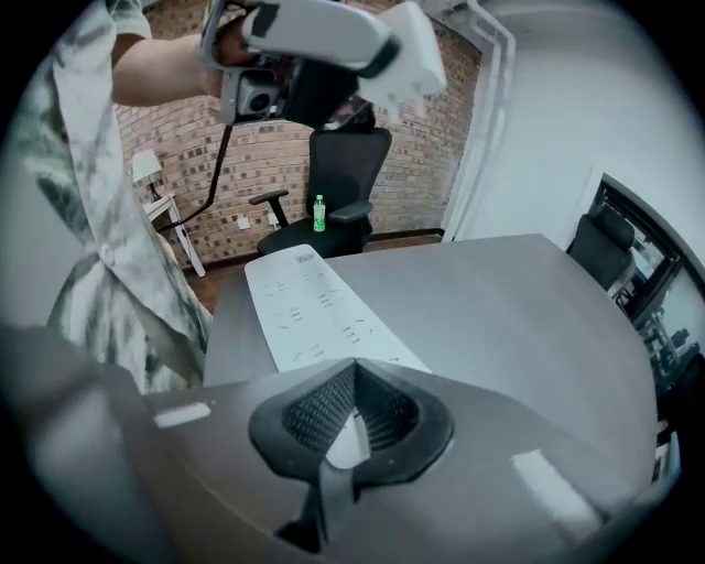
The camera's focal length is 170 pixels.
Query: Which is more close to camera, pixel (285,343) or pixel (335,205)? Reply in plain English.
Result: Pixel (285,343) is closest.
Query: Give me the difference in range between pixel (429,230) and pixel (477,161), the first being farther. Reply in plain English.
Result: Close to 32.1 inches.
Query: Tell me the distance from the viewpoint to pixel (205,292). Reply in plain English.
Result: Depth: 41.1 inches.
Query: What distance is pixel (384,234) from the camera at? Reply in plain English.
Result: About 65.9 inches.
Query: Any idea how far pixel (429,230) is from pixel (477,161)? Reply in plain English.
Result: It comes to 36.8 inches.
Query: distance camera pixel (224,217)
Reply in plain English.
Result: I'd estimate 39.5 inches.
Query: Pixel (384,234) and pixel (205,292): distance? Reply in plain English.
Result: The distance is about 67.0 inches.
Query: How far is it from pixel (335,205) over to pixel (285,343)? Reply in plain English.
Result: approx 33.8 inches
